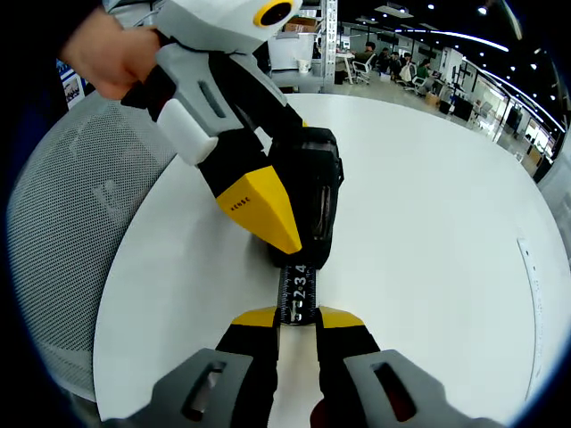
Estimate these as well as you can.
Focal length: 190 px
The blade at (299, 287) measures 2.4cm across.
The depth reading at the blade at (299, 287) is 11.7cm.
